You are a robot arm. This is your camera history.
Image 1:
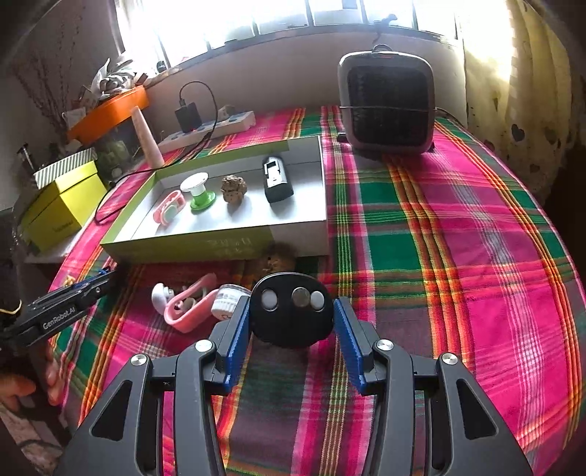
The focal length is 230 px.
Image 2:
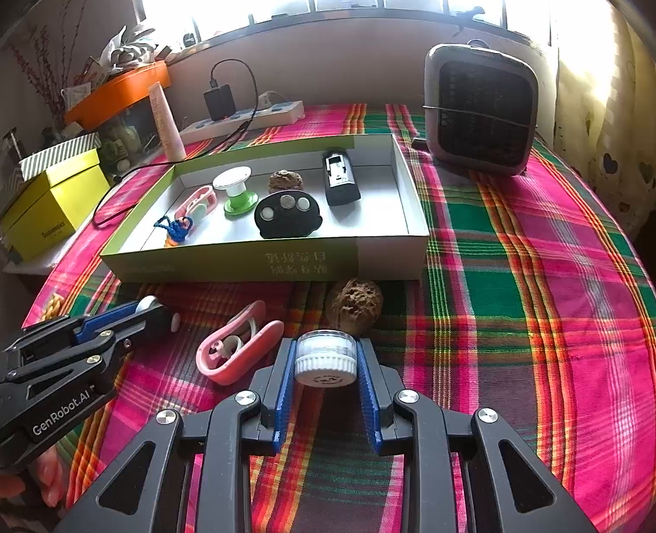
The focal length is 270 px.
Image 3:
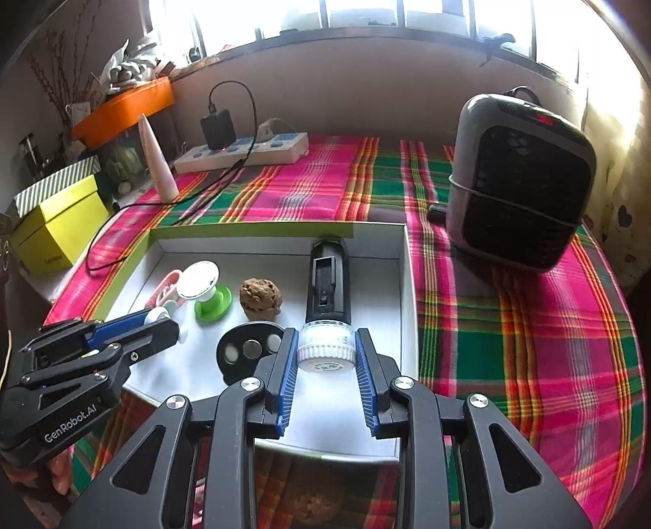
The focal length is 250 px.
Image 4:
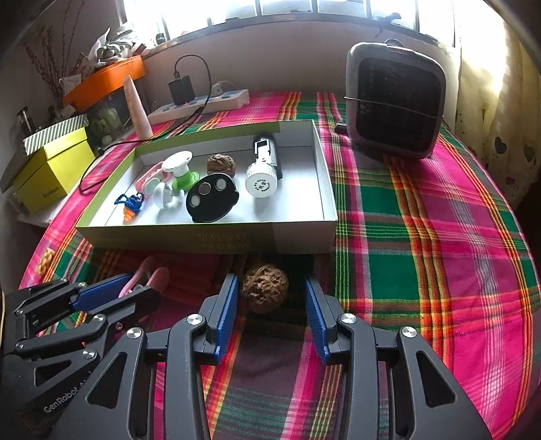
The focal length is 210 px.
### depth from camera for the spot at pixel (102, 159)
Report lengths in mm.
343 millimeters.

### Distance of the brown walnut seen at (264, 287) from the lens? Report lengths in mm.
107 millimeters.

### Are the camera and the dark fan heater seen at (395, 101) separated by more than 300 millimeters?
Nope.

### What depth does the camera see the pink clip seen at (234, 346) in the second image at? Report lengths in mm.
125 millimeters.

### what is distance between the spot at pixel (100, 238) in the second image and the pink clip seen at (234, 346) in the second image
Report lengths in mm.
292 millimeters.

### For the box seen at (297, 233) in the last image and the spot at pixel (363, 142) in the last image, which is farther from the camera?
The spot at pixel (363, 142) in the last image.

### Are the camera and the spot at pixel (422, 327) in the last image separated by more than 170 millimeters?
Nope.

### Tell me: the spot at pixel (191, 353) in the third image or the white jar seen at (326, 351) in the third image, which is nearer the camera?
The white jar seen at (326, 351) in the third image.

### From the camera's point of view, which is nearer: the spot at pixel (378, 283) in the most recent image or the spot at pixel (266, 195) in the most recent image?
The spot at pixel (378, 283) in the most recent image.

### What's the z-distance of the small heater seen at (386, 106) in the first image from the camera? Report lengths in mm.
204 millimeters.

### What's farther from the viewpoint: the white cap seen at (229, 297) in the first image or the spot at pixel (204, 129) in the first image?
The spot at pixel (204, 129) in the first image.

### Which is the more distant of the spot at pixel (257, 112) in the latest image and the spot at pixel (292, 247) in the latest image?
The spot at pixel (257, 112) in the latest image.

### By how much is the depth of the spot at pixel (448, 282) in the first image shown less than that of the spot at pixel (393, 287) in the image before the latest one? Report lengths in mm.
45 millimeters.

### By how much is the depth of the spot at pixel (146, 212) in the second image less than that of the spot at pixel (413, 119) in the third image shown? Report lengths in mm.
170 millimeters.

